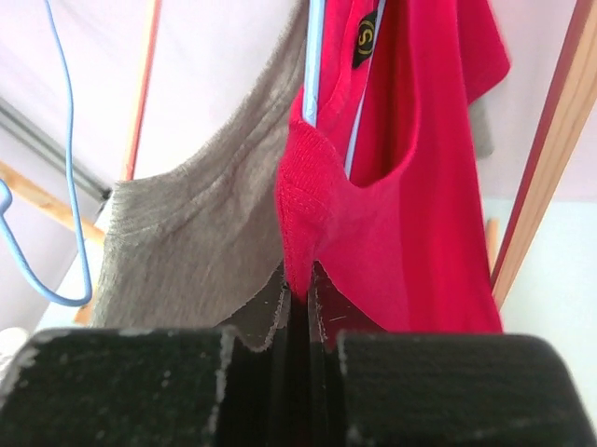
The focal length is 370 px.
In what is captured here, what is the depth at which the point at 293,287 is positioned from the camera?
110 millimetres

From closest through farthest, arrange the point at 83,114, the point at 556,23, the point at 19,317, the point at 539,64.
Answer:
the point at 556,23 → the point at 539,64 → the point at 83,114 → the point at 19,317

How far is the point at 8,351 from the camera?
50.8 cm

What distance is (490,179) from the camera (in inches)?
19.13

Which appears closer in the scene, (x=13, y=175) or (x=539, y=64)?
(x=539, y=64)

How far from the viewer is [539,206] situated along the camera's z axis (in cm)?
21.8

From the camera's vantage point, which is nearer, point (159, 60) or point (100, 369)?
point (100, 369)

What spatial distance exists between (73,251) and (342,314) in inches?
31.66

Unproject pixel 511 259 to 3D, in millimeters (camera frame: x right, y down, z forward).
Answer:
(159, 25, 275)

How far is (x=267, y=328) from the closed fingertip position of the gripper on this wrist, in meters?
0.069

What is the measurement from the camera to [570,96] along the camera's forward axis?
0.156 meters

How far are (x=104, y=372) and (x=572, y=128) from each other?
0.207 m

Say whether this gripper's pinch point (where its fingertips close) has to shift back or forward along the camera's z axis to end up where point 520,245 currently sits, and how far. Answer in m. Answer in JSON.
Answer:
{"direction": "forward", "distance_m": 0.109}

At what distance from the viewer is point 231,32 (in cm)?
38.9

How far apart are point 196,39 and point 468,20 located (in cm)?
28.2

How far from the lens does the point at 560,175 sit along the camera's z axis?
193mm

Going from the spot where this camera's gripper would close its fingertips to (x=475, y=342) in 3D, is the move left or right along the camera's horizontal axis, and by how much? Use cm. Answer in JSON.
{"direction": "right", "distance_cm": 1.7}

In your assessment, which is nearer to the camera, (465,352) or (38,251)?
(465,352)

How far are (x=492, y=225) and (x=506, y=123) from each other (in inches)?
5.97

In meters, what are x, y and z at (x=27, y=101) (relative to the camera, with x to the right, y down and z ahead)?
(-0.450, -0.204, 0.589)

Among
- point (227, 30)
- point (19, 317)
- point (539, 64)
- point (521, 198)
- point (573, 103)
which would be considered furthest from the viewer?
point (19, 317)

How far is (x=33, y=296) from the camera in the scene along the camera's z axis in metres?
0.691

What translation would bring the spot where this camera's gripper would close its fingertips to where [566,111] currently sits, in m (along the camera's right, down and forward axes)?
(0.120, -0.068, 0.013)

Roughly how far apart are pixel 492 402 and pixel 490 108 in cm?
42.8

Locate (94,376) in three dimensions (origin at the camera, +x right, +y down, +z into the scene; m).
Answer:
(-0.019, 0.013, 0.032)

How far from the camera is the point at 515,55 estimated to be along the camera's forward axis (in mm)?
333

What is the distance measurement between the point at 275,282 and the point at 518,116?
0.390 metres
